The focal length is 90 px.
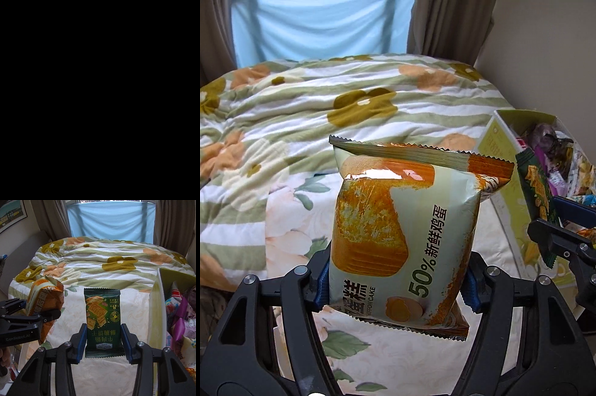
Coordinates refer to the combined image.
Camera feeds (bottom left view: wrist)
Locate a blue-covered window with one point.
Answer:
(110, 218)

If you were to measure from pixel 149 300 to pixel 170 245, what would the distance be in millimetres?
1241

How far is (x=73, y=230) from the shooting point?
3.902ft

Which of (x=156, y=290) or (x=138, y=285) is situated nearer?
(x=156, y=290)

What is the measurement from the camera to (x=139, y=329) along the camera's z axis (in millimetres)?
230

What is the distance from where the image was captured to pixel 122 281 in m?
0.551

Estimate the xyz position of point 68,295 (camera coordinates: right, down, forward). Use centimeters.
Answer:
(-11.3, -0.9, 34.7)

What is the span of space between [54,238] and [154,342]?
1.689m

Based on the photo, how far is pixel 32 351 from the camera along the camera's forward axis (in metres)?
0.248

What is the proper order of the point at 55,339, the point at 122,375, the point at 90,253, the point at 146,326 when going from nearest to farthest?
the point at 122,375, the point at 146,326, the point at 55,339, the point at 90,253

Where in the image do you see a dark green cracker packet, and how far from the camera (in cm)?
[103,320], 10.7 cm

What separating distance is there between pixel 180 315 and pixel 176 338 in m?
0.053

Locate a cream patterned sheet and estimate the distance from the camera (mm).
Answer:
(133, 314), 259 mm

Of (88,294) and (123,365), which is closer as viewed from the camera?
(88,294)

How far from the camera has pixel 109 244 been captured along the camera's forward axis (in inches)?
34.46

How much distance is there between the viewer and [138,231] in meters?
0.973

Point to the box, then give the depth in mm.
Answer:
(157, 308), 169 mm

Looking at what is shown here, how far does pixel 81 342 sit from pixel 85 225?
155.0cm

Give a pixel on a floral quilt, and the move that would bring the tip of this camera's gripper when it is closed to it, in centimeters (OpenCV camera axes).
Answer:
[103, 260], offset (3.3, -36.1, 61.5)

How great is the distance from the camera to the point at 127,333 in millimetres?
89

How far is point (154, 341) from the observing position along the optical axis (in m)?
0.145

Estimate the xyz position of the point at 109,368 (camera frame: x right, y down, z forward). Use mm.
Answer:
(28, 189, 193)
